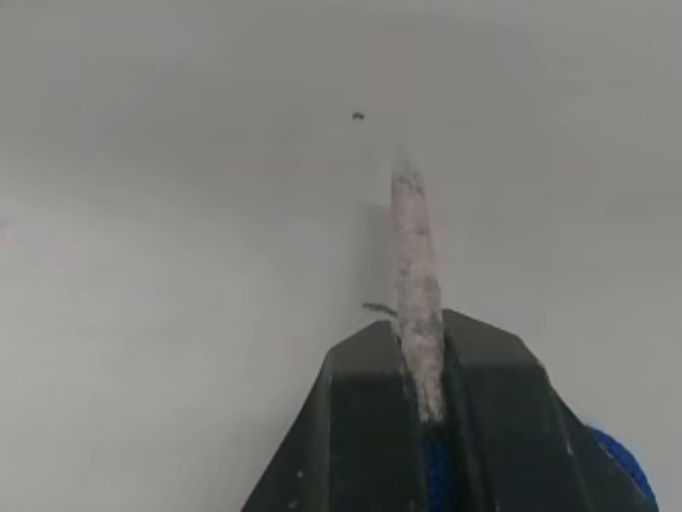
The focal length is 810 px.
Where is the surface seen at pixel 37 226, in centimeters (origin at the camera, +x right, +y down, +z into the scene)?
(-4.9, -0.5, 13.1)

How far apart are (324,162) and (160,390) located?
1.97 inches

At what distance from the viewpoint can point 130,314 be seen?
12.1 centimetres

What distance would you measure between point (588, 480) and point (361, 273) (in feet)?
0.22

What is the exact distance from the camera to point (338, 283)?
12.6 cm

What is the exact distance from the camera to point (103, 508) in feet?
0.34

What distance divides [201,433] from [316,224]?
40 mm

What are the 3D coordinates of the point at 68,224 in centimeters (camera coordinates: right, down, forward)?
(-4.4, -0.5, 13.1)

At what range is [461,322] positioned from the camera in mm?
87

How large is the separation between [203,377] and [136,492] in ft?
0.06

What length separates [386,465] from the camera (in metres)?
0.07

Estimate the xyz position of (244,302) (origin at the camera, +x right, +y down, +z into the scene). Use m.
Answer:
(-0.015, 0.007, 0.123)

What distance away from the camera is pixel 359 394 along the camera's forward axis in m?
0.07

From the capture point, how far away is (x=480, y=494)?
6.3 centimetres

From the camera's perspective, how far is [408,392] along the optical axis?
0.239ft

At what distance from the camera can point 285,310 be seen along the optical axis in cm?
12.3
